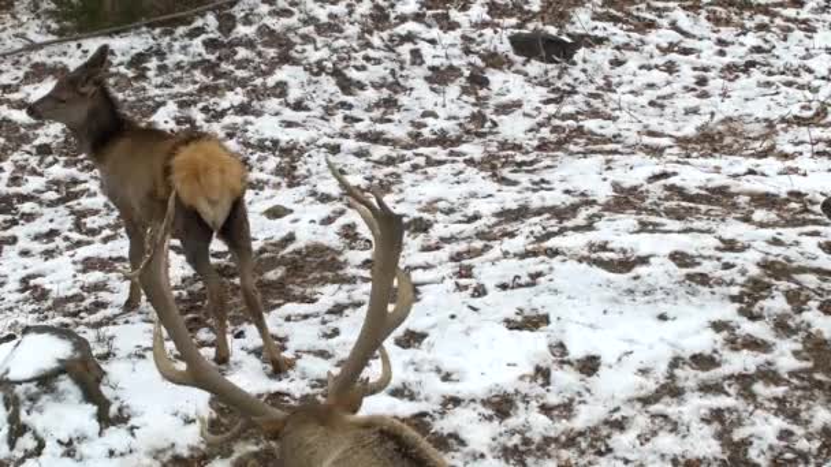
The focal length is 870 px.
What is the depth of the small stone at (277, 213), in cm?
818.0
